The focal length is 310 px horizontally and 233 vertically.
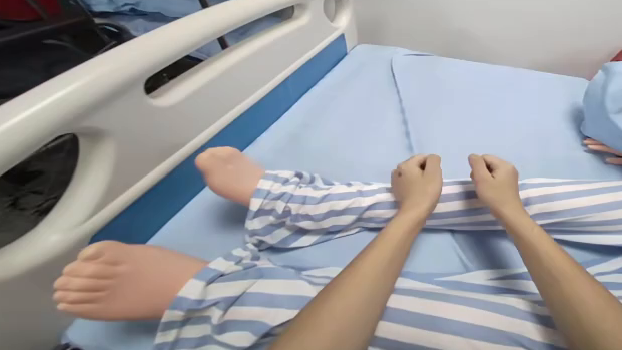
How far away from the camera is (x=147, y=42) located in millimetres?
425

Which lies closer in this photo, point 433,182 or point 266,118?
point 433,182

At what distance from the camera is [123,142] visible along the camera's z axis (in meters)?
0.47

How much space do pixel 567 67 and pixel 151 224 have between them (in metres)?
1.44

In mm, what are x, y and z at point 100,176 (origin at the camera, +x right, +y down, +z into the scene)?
(-206, -9, 469)

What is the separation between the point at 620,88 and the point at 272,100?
68.9cm

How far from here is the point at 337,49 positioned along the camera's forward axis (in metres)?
0.80

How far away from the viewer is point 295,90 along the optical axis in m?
0.72

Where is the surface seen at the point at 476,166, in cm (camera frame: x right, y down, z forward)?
(20.8, -0.5, 38.3)

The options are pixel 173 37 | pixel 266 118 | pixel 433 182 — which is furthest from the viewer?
pixel 266 118

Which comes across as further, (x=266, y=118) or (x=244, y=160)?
(x=266, y=118)

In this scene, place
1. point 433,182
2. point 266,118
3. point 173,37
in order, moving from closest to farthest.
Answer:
point 433,182 < point 173,37 < point 266,118

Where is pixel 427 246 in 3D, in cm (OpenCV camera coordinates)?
(16.9, 14.4, 48.5)

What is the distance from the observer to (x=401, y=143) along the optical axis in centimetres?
61.7

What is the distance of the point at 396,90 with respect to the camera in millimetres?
728

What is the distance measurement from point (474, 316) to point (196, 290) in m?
0.28

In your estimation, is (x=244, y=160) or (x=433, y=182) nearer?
(x=433, y=182)

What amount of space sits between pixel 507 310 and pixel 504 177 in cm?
18.4

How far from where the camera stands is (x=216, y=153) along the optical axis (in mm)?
452

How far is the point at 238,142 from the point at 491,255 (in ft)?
1.59

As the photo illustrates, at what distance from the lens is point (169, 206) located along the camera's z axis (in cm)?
58.0

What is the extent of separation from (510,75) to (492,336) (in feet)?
2.56

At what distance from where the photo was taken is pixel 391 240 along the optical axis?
34.6 centimetres
